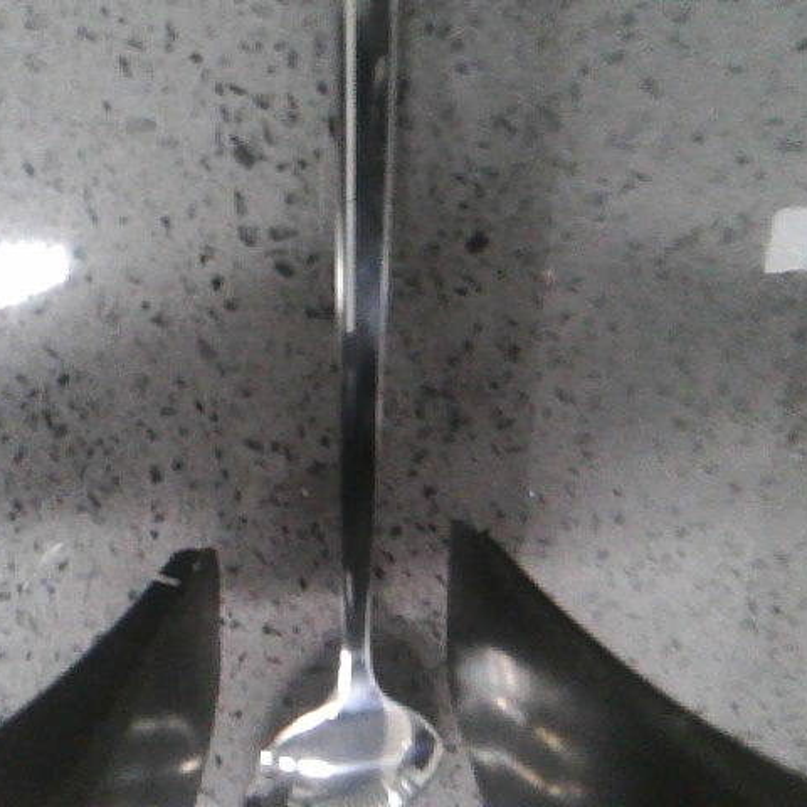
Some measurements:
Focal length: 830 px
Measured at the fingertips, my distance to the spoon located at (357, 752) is 0.044 metres.
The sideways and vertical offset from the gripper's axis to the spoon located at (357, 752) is 0.003 metres to the right and 0.041 metres down.
